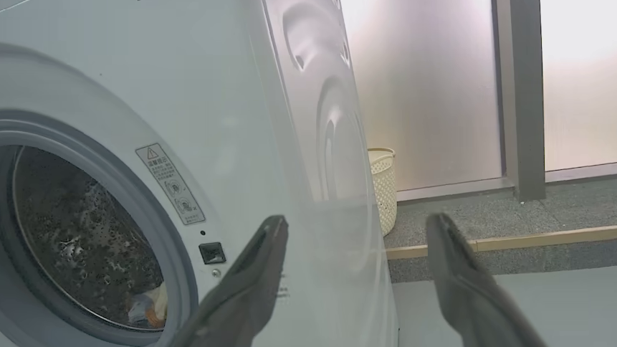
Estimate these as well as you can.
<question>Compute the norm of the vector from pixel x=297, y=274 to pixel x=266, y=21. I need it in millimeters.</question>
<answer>220 millimeters</answer>
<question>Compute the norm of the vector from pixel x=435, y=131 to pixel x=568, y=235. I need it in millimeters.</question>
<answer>571 millimeters</answer>
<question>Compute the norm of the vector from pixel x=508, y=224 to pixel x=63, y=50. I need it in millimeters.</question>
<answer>1085 millimeters</answer>
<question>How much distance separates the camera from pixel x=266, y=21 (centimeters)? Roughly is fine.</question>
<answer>29 centimeters</answer>
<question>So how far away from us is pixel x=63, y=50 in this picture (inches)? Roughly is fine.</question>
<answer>12 inches</answer>
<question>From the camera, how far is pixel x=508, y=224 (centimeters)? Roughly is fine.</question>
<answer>100 centimeters</answer>
